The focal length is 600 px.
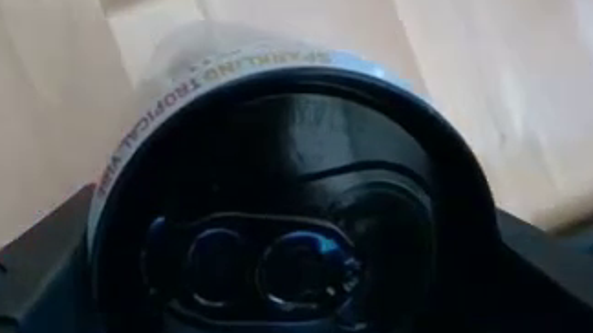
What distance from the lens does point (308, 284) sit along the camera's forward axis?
0.269 feet

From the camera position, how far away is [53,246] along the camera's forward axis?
3.03 inches

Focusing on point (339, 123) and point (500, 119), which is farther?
point (500, 119)

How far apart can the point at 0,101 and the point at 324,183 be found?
0.819 ft

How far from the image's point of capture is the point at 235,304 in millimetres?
81

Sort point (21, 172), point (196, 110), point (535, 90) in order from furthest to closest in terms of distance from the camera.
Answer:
point (535, 90)
point (21, 172)
point (196, 110)

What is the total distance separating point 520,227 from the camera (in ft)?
0.308

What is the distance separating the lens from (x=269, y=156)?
0.079m

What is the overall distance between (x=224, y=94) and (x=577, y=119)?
30.8 cm

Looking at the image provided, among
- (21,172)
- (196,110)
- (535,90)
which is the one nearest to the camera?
(196,110)

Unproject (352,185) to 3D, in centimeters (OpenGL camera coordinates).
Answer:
(0.7, -0.2, -8.1)

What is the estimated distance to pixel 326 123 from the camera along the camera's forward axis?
0.261ft

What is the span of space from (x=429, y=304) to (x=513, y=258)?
0.013 metres

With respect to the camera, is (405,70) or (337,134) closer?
(337,134)

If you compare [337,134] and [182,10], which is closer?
[337,134]

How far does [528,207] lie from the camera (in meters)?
0.336

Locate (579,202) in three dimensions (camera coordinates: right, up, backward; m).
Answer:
(0.152, -0.018, -0.342)

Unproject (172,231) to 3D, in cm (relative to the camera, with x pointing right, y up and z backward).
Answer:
(-1.7, -0.9, -7.9)

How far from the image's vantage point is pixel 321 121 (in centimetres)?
7.9

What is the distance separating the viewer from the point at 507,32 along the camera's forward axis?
1.075 feet

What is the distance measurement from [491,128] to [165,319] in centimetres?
27.9

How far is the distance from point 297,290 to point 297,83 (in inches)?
1.09

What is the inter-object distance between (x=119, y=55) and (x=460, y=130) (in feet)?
0.597
